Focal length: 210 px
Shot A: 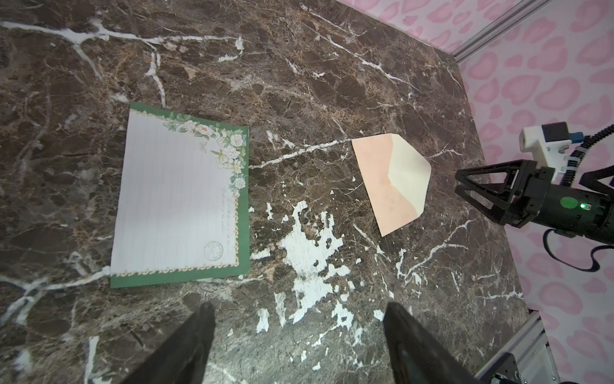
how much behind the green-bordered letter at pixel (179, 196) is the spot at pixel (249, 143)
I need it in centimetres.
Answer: 5.0 centimetres
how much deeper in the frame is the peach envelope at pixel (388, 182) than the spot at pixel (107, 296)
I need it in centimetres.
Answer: 20.1 centimetres
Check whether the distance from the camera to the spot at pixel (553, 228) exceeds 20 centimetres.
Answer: yes
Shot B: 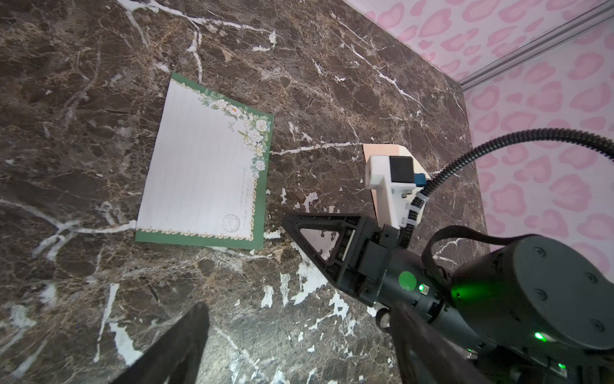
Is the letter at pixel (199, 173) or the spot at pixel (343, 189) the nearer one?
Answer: the letter at pixel (199, 173)
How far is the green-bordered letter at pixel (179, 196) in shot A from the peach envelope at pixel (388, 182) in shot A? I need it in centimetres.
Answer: 33.0 centimetres
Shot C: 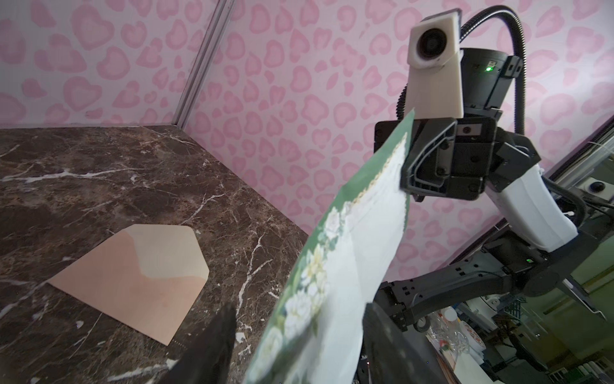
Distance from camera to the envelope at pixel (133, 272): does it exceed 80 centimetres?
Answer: no
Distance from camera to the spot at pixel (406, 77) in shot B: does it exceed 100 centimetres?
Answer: no
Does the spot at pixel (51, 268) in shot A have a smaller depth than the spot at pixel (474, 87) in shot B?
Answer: yes
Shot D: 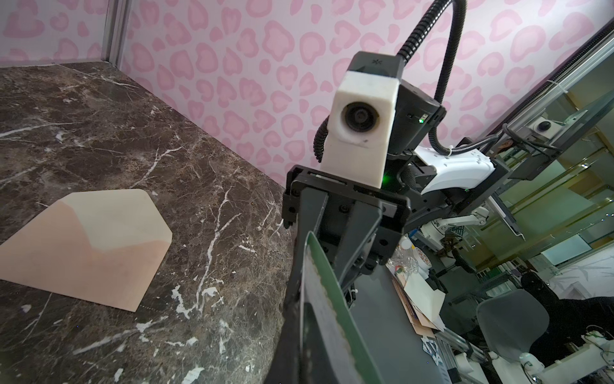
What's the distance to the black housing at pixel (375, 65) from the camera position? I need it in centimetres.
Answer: 12.2 centimetres
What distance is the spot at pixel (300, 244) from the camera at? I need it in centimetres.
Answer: 13.5 centimetres
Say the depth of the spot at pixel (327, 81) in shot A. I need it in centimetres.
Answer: 37.2 centimetres
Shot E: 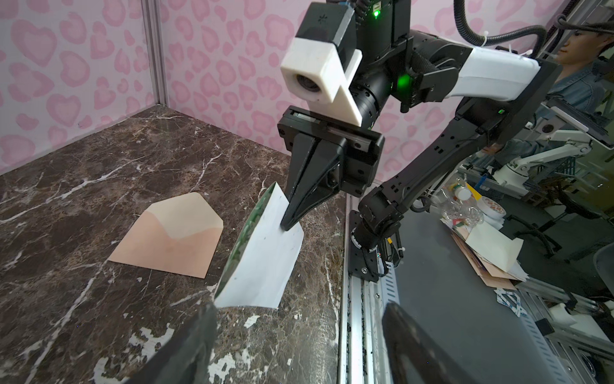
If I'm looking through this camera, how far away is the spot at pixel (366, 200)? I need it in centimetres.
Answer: 47.7 centimetres
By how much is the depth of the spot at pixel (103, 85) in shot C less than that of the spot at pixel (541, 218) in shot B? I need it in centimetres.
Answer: 8.1 centimetres
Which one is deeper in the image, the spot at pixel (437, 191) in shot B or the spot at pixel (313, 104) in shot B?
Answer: the spot at pixel (437, 191) in shot B
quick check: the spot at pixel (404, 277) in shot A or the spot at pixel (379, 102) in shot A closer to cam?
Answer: the spot at pixel (404, 277) in shot A
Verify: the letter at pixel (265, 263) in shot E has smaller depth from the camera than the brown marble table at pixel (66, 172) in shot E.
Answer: yes
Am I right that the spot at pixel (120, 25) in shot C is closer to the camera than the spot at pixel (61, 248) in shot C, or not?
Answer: no
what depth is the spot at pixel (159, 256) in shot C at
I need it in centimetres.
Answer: 36.0 centimetres
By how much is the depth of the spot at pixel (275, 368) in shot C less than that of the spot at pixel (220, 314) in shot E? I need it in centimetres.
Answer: 28.6 centimetres
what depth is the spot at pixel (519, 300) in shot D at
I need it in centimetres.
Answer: 120.6 centimetres
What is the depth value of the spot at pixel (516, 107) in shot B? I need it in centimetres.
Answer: 63.3 centimetres
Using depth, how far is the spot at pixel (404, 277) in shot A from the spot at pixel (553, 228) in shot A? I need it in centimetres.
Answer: 21.1 centimetres
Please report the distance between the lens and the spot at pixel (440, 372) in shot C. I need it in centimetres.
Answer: 58.6 centimetres
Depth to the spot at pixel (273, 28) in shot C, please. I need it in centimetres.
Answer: 64.4 centimetres
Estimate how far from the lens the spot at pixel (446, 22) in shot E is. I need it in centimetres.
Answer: 53.8 centimetres
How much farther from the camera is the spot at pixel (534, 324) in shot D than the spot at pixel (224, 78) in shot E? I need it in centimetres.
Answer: 42.8 centimetres
